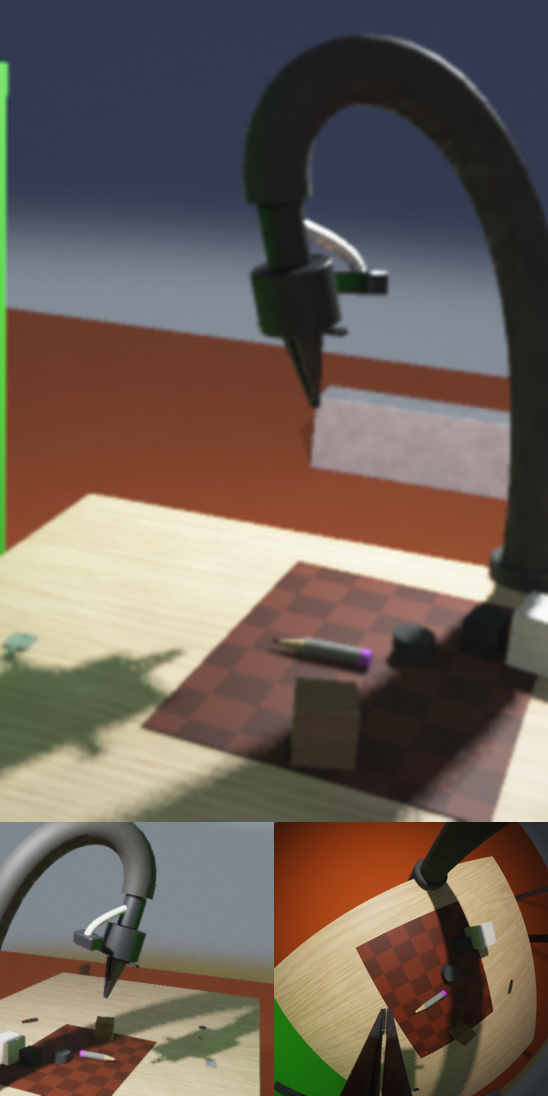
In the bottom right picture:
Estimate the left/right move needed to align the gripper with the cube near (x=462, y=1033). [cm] right: 18.4 cm
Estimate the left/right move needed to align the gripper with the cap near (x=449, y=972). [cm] right: 13.4 cm
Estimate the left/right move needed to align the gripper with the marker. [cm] right: 9.4 cm
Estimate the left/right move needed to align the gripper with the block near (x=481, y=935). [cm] right: 20.7 cm
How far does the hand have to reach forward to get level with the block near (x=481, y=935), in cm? 18.6 cm
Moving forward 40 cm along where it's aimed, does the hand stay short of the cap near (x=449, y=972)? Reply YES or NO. NO
